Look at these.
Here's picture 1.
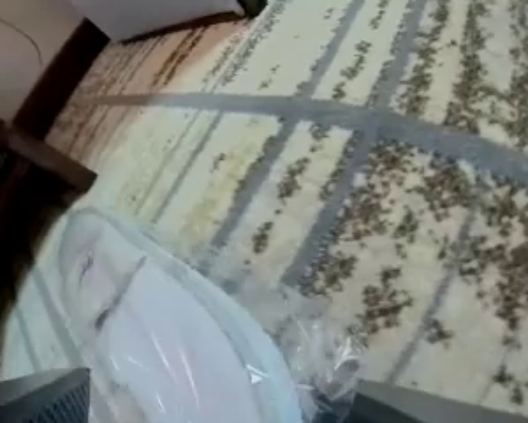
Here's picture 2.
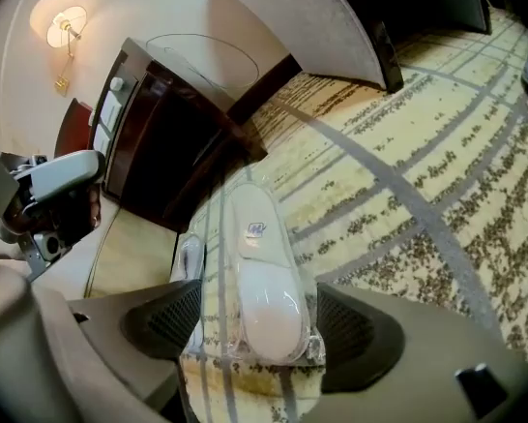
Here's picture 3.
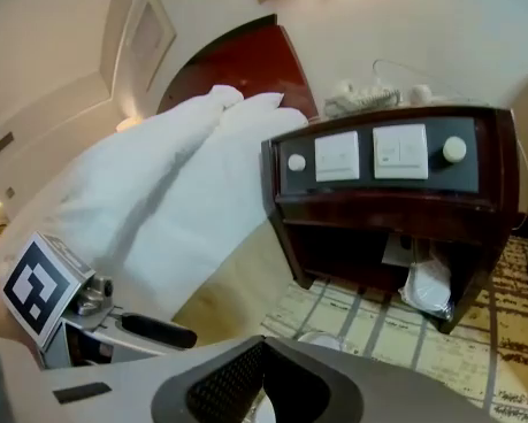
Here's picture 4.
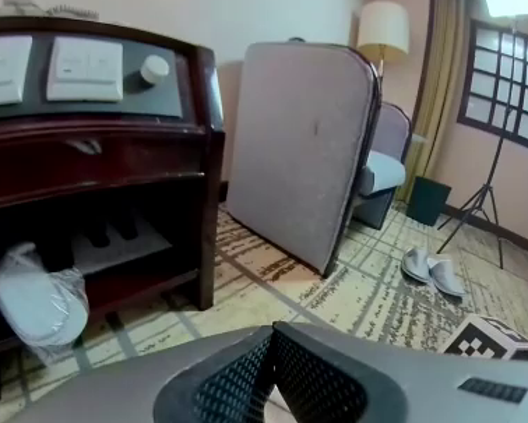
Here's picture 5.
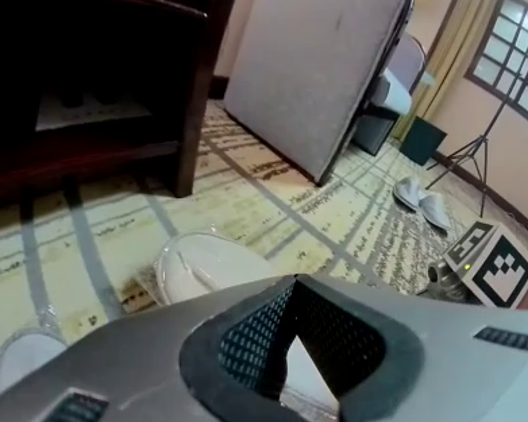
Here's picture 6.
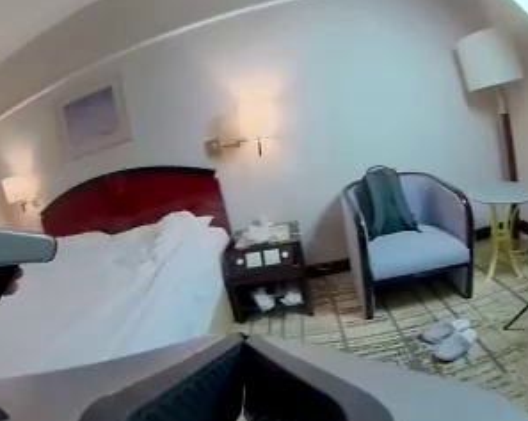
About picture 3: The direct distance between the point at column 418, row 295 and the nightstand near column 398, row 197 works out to 223mm.
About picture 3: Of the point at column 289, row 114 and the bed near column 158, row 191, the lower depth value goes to the bed near column 158, row 191.
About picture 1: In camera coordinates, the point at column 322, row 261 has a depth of 182mm.
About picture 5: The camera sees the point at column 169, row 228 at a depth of 330mm.
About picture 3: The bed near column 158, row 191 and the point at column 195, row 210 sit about 90mm from each other.
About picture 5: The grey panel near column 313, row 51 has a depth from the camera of 413mm.
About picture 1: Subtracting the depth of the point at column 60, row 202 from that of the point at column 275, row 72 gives -104mm.
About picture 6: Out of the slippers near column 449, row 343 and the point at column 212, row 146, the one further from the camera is the point at column 212, row 146.
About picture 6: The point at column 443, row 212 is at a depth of 1572mm.
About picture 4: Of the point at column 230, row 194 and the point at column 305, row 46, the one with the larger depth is the point at column 230, row 194.
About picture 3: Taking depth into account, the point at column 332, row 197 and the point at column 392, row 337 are 408mm apart.
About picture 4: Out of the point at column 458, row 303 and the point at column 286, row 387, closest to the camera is the point at column 286, row 387.
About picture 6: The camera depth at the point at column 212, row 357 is 87mm.
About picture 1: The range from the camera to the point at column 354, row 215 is 187mm.
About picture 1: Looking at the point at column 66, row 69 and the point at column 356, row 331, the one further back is the point at column 66, row 69.
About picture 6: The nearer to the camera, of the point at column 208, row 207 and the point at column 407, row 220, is the point at column 407, row 220.
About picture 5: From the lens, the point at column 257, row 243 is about 363mm away.
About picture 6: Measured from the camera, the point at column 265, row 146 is 1996mm away.
